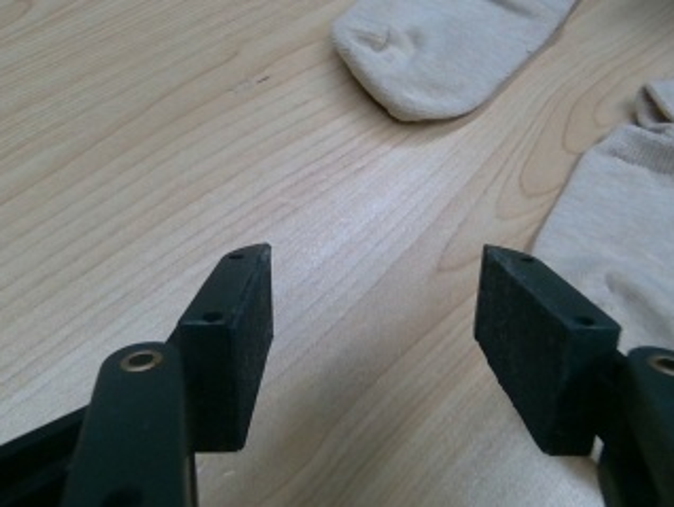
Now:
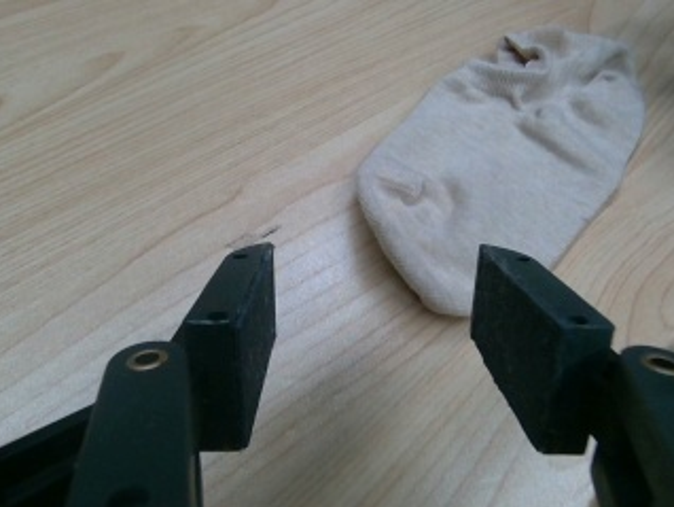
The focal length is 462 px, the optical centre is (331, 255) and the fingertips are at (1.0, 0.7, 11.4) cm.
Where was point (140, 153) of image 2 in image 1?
[152, 32]
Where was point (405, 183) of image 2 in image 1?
[373, 32]
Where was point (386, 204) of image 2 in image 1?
[359, 50]
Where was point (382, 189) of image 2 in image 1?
[354, 39]
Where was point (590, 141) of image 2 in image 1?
out of view
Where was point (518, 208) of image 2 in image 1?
[470, 46]
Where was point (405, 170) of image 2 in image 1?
[372, 22]
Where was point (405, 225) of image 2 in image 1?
[374, 64]
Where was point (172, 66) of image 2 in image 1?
out of view
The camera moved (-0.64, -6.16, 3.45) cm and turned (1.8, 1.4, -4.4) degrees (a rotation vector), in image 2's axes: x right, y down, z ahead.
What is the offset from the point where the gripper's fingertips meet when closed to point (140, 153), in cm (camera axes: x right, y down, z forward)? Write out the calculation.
In image 1: (152, 32)
Lens distortion: small
With the camera's turn undone = (152, 32) rotated by (-1.8, -1.4, 4.4) degrees = (159, 34)
Parallax in y = 34 − 153 = -119 px
Pixels from centre = 34 − 255 = -221 px
Depth = (focal length × move down − pixels from centre × move ahead) ÷ parallax = (462 × (-6.16) − (-221) × 3.45) ÷ (-119) = (-2845.92 − (-762.45)) ÷ (-119) = -2083.47 ÷ (-119) = 17.5 cm
Right of the camera = (x − centre x) × depth ÷ focal length = (140 − 331) × 17.5 ÷ 462 = -7.2 cm
Down from the camera = (y − centre y) × depth ÷ focal length = (153 − 255) × 17.5 ÷ 462 = -3.9 cm
Offset = (right, down, depth) − fingertips = (-7.2, -3.9, 17.5) − (1.0, 0.7, 11.4) = (-8.2, -4.6, 6.1) cm
Between the fingers? no
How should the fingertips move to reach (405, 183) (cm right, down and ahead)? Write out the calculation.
In image 1: (373, 32)
Lens distortion: small
With the camera's turn undone = (373, 32) rotated by (-1.8, -1.4, 4.4) degrees = (377, 53)
Parallax in y = 53 − 183 = -130 px
Pixels from centre = 53 − 255 = -202 px
Depth = (focal length × move down − pixels from centre × move ahead) ÷ parallax = (462 × (-6.16) − (-202) × 3.45) ÷ (-130) = (-2845.92 − (-696.9)) ÷ (-130) = -2149.02 ÷ (-130) = 16.5 cm
Right of the camera = (x − centre x) × depth ÷ focal length = (405 − 331) × 16.5 ÷ 462 = 2.6 cm
Down from the camera = (y − centre y) × depth ÷ focal length = (183 − 255) × 16.5 ÷ 462 = -2.6 cm
Offset = (right, down, depth) − fingertips = (2.6, -2.6, 16.5) − (1.0, 0.7, 11.4) = (1.6, -3.3, 5.1) cm
Between the fingers? no
